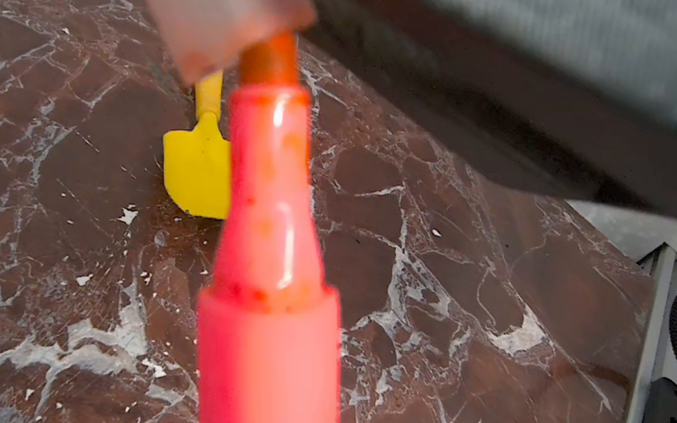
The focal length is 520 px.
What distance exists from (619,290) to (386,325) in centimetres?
27.7

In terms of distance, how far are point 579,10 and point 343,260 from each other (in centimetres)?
32.0

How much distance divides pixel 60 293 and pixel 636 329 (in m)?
0.46

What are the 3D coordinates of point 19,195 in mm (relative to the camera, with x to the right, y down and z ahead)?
(-176, -8, 269)

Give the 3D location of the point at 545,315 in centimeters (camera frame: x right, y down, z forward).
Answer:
(15.8, 7.7, 43.5)

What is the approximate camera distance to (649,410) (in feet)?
1.34

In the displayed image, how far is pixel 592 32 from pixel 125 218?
0.943 feet

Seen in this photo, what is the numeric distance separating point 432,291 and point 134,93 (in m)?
0.25

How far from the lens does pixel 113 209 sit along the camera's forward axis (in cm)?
29.4

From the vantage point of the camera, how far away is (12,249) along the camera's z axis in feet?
0.81

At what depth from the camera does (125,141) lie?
0.33 m

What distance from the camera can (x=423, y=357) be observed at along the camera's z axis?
1.123 feet

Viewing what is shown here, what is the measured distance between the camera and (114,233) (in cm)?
28.4

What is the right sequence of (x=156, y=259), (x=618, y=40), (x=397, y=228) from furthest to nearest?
(x=397, y=228) > (x=156, y=259) > (x=618, y=40)

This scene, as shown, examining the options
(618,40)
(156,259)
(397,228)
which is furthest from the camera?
(397,228)

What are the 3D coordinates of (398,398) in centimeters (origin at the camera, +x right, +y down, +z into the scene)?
(3.3, 10.3, 31.2)

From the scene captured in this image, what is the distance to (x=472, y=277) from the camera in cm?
42.0

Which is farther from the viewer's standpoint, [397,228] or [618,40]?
[397,228]

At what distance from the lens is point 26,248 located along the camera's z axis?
0.25 metres

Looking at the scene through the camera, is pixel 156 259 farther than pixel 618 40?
Yes

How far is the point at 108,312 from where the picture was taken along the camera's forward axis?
0.835 feet

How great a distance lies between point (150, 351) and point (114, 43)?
0.796ft
